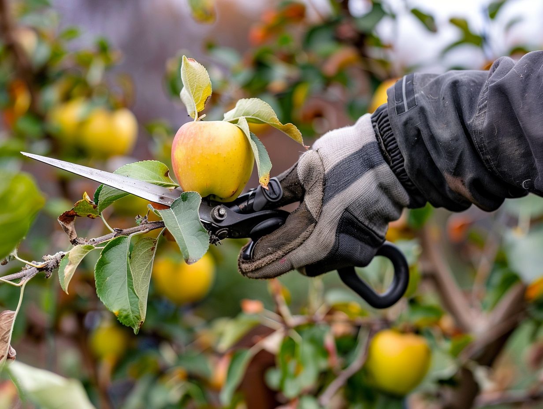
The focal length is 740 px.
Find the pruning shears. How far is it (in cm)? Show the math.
Position in the image: (246, 222)
Edge pixels: (21, 152), (407, 282)
Apparent size = √((407 − 21)² + (282 − 152)²) = 407 px
True size ≈ 31.5 cm
Depth = focal length × true size ÷ apparent size = 740 × 31.5 ÷ 407 = 57.3 cm
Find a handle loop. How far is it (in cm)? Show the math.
Position in the image: (391, 289)
Edge pixels: (355, 292), (407, 265)
Apparent size = √((407 − 355)² + (292 − 265)²) = 59 px
True size ≈ 5.0 cm
Depth = focal length × true size ÷ apparent size = 740 × 5.0 ÷ 59 = 62.7 cm
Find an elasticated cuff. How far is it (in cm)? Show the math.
Position in the image: (394, 154)
Edge pixels: (376, 110), (417, 207)
Apparent size = √((417 − 376)² + (207 − 110)²) = 105 px
True size ≈ 8.6 cm
Depth = focal length × true size ÷ apparent size = 740 × 8.6 ÷ 105 = 60.6 cm
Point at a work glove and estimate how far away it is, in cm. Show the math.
Position in the image: (332, 207)
Edge pixels: (272, 277), (379, 146)
Apparent size = √((379 − 272)² + (277 − 146)²) = 169 px
True size ≈ 13.5 cm
Depth = focal length × true size ÷ apparent size = 740 × 13.5 ÷ 169 = 59.1 cm
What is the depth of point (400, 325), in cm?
82.9
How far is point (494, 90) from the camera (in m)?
0.567
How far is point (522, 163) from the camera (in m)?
0.571
